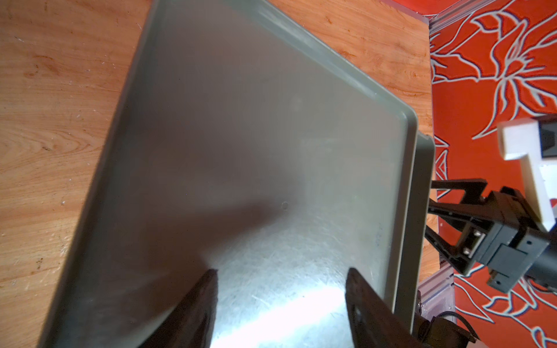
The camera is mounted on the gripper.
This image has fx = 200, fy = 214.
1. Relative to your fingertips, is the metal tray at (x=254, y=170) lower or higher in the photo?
higher
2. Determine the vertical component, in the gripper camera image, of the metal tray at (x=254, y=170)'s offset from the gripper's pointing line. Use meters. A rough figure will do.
up: 0.04 metres
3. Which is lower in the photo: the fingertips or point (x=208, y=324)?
point (x=208, y=324)
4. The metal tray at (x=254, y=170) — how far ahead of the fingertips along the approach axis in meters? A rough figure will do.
0.04 metres
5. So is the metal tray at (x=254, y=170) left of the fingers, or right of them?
left
